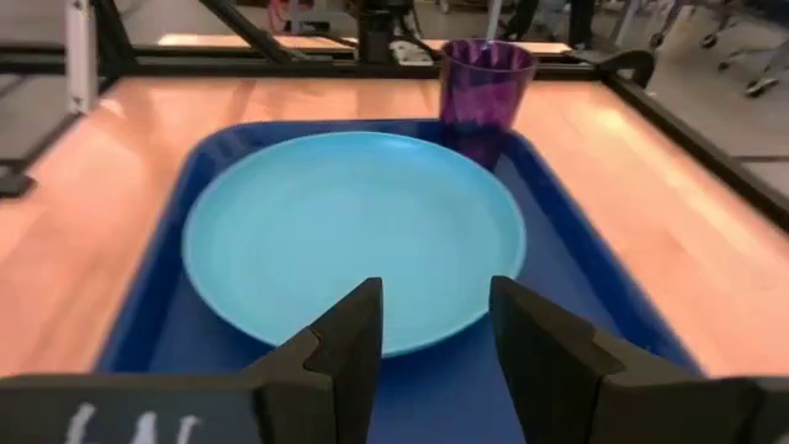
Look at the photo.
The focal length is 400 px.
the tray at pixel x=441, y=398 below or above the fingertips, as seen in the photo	below
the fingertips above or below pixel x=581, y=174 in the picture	below
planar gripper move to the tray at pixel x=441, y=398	2cm to the right and 12cm down
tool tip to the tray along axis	9cm
